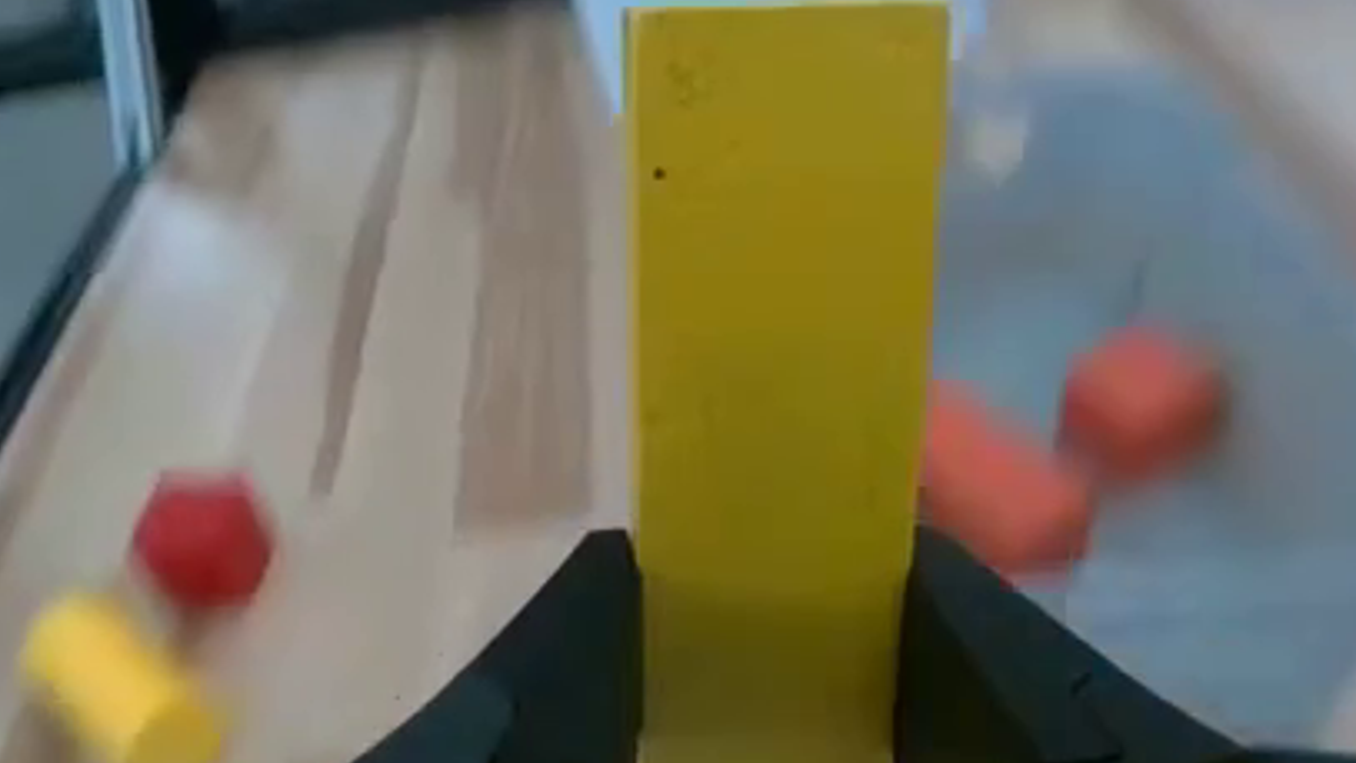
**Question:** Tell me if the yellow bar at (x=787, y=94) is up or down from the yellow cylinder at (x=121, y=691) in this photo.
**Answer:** Up.

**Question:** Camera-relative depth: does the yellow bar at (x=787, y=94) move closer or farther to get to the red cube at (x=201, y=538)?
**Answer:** Farther.

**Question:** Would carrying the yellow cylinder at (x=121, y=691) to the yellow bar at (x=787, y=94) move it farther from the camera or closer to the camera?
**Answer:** Closer.

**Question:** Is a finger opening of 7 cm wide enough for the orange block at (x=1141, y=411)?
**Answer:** Yes.

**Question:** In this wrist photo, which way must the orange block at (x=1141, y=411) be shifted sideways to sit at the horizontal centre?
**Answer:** Left.

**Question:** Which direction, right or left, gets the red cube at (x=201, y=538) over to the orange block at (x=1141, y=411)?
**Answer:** Right.

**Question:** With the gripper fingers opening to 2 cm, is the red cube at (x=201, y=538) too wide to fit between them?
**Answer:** Yes.

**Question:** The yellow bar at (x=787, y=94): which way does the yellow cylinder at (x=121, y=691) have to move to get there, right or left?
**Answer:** Right.

